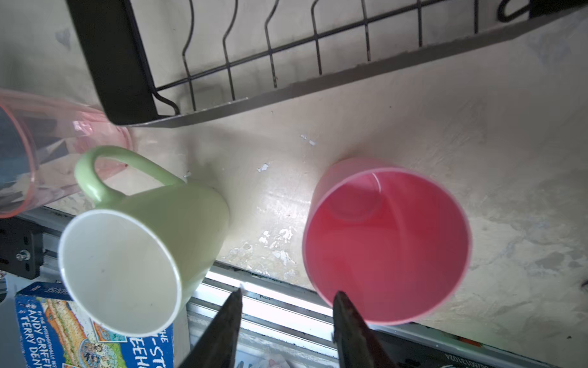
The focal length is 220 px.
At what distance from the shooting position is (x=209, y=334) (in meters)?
0.07

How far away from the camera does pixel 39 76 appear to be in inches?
8.55

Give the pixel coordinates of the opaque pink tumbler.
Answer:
(387,247)

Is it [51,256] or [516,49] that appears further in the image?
[51,256]

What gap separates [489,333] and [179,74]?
38.8 centimetres

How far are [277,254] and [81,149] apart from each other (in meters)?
0.19

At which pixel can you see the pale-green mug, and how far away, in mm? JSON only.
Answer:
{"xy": [133, 260], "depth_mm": 172}

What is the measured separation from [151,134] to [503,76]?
0.32 metres

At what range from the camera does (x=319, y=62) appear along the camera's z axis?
181 mm

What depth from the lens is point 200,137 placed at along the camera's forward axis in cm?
21.2

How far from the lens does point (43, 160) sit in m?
0.14

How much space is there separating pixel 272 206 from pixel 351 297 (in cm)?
11.1

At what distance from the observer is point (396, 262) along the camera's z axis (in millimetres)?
153

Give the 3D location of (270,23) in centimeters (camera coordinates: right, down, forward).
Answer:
(-2.0, -12.3, 17.8)

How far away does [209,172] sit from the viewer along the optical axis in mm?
220

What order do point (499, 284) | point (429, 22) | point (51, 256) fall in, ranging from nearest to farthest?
point (429, 22) < point (499, 284) < point (51, 256)

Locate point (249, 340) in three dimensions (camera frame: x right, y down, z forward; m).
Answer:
(-0.053, 0.175, 0.259)

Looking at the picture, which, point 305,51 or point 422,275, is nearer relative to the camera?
point 422,275

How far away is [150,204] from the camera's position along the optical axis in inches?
5.45
